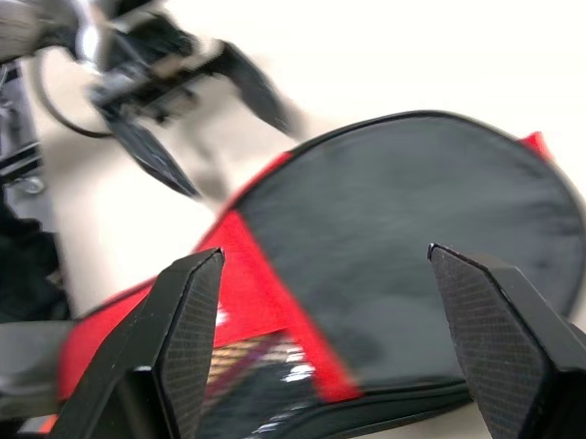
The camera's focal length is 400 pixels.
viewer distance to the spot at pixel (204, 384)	82 mm.
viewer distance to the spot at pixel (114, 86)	245 mm.
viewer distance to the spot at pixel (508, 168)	224 mm.
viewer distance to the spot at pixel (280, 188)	251 mm.
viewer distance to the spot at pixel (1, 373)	332 mm.
